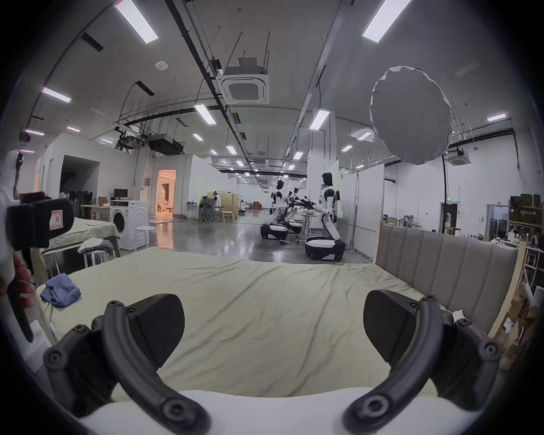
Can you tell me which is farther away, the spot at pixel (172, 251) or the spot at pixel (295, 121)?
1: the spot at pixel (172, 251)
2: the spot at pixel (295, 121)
2
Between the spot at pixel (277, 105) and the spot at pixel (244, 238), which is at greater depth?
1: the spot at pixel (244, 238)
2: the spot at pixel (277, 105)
2
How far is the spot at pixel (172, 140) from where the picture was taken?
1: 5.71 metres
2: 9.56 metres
1
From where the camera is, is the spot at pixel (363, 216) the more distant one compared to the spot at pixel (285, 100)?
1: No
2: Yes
1
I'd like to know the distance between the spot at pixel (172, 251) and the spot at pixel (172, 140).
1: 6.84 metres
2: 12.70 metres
1
